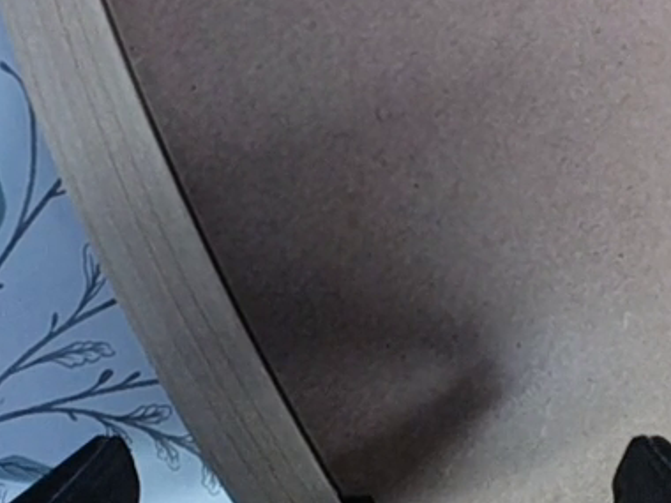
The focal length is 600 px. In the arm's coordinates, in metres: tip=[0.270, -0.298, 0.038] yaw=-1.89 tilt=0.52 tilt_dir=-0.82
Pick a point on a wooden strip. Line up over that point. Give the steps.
Wooden strip: at (101, 136)
Spot straight below the gripper: (354, 437)
Gap right in the image: about -0.044 m
Gap up in the image: about 0.058 m
Image right, in the arm's axes = (cos(yaw), sin(yaw)) = (cos(-1.89), sin(-1.89)) = (-0.314, -0.949)
Image up, in the arm's axes = (-sin(yaw), cos(yaw)) = (0.949, -0.314)
Move = gap right * image right + gap up * image up = -0.044 * (-0.314, -0.949) + 0.058 * (0.949, -0.314) = (0.069, 0.024) m
Goal = tip + move = (0.270, -0.298) + (0.069, 0.024) = (0.339, -0.274) m
Distance to move = sqrt(0.069^2 + 0.024^2) = 0.073 m
Lined up to begin with (within 0.02 m)? 0.073 >= 0.02, so no
